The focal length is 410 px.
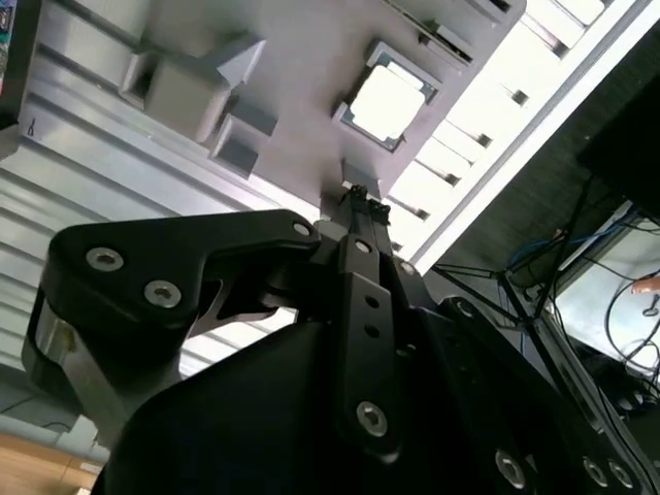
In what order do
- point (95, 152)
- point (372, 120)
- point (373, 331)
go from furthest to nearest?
point (95, 152)
point (372, 120)
point (373, 331)

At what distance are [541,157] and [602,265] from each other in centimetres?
38.4

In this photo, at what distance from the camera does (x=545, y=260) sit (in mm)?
1326

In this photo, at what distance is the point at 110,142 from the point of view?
1.096 ft

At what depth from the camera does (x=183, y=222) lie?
9.3 cm

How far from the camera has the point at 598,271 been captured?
1253 mm

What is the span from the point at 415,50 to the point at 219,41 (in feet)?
0.452

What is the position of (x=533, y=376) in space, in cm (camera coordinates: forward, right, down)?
(10.1, 5.1, 3.3)

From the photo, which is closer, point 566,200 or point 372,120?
point 372,120

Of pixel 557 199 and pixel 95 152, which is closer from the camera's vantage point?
pixel 95 152

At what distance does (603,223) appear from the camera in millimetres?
1054

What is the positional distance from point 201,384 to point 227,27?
28.2 centimetres

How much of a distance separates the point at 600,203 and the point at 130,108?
135.5 centimetres

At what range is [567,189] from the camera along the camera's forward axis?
125.6 cm

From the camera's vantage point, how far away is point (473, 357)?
9.0cm

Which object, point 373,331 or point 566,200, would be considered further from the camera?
point 566,200

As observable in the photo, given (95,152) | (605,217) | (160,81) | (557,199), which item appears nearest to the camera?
(160,81)

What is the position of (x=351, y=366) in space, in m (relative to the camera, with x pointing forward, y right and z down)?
(0.072, 0.004, 0.021)

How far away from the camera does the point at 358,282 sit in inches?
3.83

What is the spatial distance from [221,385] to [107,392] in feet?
0.061

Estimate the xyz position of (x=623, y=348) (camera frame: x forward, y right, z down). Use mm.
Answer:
(1438, 1049, 364)

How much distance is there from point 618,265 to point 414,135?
4.075ft

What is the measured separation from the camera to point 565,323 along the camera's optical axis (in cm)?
137.7
